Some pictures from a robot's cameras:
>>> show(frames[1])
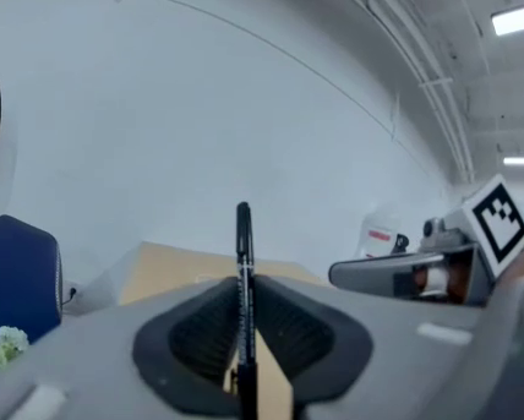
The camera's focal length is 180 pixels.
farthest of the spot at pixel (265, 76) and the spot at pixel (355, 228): The spot at pixel (355, 228).
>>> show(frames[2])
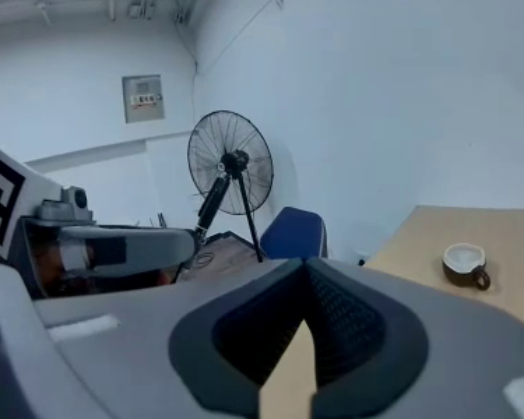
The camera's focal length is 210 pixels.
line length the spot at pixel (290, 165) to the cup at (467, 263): 118.5 cm.
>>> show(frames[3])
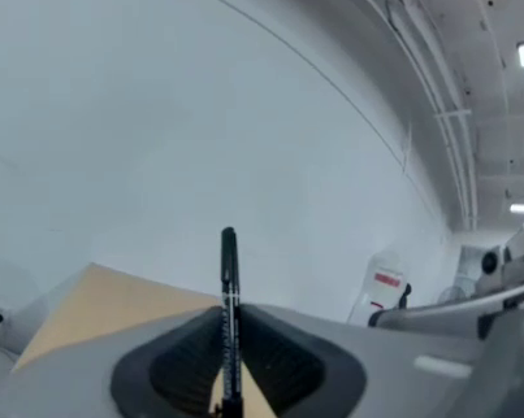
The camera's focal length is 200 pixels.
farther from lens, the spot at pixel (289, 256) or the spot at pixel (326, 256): The spot at pixel (326, 256).
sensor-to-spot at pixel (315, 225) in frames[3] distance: 109.4 cm.
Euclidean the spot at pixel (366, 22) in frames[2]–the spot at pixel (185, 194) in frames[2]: 274.4 cm.
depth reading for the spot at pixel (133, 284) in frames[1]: 49.8 cm.
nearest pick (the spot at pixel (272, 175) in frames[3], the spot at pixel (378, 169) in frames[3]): The spot at pixel (272, 175) in frames[3].
